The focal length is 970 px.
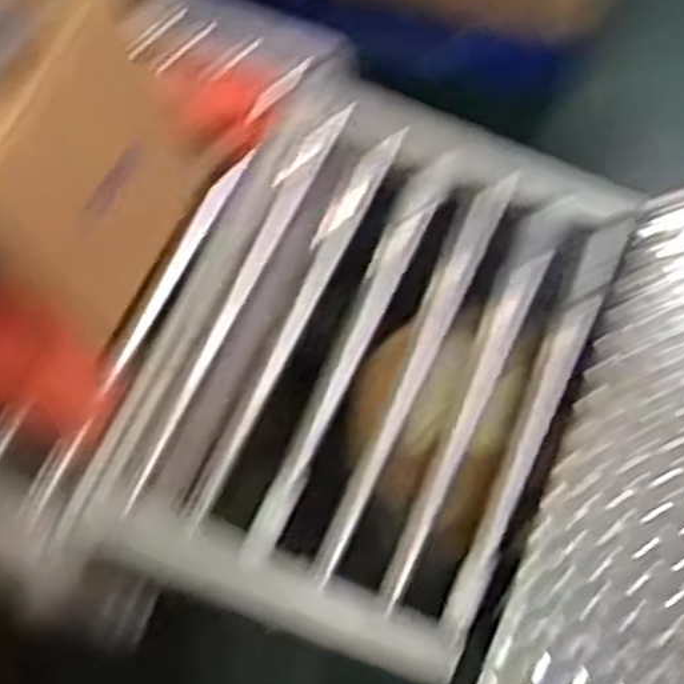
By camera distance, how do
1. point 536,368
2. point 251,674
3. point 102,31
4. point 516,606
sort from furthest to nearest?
point 251,674 > point 536,368 > point 516,606 > point 102,31

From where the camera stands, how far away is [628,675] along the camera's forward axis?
37.39 inches

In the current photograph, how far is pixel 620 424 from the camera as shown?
106.0 cm

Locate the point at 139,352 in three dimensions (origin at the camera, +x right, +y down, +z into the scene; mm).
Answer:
(-223, 13, 1092)

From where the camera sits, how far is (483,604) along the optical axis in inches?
39.39

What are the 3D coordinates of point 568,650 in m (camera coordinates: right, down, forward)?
(0.233, 0.316, 0.966)

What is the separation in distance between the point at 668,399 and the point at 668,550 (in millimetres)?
179

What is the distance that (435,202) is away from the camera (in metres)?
1.175

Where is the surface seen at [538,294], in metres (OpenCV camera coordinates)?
(0.235, -0.057, 1.147)

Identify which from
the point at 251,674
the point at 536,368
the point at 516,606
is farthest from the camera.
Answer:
the point at 251,674

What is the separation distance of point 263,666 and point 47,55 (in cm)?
108.2

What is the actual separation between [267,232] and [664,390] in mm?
495

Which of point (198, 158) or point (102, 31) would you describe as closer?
point (102, 31)

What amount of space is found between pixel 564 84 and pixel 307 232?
1.380m

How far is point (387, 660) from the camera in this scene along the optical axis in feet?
3.267

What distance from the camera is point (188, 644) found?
1583 millimetres

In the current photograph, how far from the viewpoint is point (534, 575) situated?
3.254 feet

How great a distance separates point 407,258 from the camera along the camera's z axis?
1168mm

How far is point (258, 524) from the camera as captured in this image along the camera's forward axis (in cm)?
103.7

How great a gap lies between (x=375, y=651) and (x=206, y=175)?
1.861 ft

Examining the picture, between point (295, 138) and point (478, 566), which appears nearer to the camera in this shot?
point (478, 566)

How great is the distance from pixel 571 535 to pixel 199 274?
512 millimetres

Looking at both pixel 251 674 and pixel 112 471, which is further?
pixel 251 674
